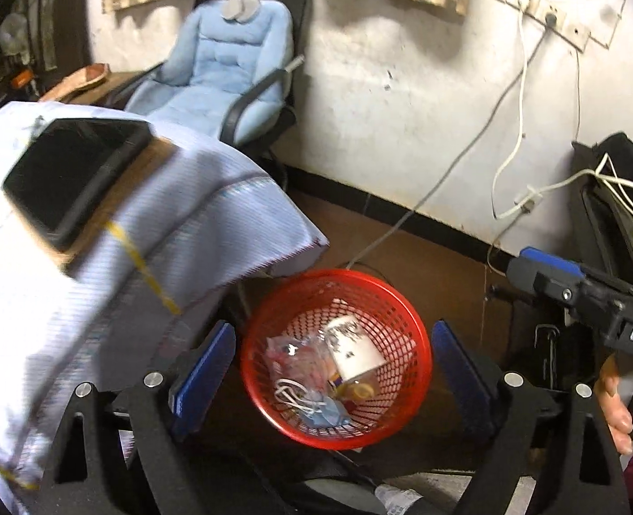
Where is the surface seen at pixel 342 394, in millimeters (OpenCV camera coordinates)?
(30, 173, 315)

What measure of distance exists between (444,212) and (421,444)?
786mm

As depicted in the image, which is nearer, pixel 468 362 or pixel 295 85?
pixel 468 362

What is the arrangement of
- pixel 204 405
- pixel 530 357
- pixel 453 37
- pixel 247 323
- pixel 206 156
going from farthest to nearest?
pixel 530 357, pixel 453 37, pixel 247 323, pixel 206 156, pixel 204 405

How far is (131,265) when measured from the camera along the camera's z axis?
10.1 centimetres

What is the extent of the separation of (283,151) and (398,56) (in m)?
0.557

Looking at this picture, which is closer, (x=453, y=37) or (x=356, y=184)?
(x=453, y=37)

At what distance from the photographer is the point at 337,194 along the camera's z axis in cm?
104.0

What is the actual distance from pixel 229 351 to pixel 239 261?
7.8 cm

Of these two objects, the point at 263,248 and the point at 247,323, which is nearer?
the point at 263,248

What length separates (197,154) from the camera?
0.127m

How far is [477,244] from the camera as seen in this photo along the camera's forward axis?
0.951 m

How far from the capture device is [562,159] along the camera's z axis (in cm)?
55.5

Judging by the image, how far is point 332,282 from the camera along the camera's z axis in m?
0.320

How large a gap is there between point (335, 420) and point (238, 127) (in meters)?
0.552

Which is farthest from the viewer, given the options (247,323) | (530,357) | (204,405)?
(530,357)

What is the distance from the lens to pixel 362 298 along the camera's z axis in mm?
326

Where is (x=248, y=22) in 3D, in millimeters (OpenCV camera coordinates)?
(-198, -635, 531)

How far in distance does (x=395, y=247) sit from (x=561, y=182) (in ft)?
2.131

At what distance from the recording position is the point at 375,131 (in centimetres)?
79.3

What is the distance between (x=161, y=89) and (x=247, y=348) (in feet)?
2.884

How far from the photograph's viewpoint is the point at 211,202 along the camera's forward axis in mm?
139

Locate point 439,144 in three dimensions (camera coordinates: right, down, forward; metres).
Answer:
(0.375, -0.349, 0.738)
